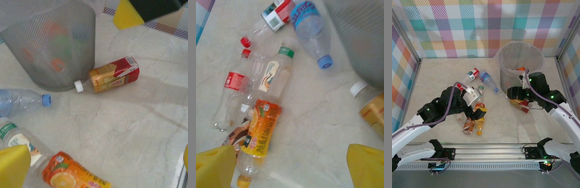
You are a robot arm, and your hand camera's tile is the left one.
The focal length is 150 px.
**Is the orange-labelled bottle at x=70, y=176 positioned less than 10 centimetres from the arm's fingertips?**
no

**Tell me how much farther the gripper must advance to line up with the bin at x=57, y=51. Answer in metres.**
The bin at x=57, y=51: 0.266 metres.

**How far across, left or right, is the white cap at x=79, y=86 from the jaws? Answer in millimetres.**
70 millimetres to the left.

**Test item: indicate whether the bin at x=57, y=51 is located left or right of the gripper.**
My answer: left.

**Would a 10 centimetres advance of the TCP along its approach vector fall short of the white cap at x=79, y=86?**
yes

